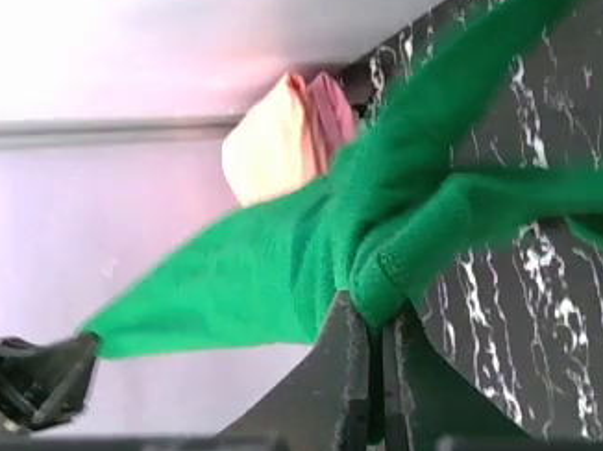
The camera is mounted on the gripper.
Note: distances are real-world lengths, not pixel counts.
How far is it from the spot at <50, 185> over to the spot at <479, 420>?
about 0.997 m
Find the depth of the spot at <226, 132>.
about 1.110 m
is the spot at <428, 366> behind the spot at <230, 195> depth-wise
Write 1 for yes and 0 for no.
0
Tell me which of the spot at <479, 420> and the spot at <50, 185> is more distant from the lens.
the spot at <50, 185>
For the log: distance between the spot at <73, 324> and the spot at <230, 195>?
about 0.282 m
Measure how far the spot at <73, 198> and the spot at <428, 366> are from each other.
about 0.978 m
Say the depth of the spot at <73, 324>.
about 1.003 m
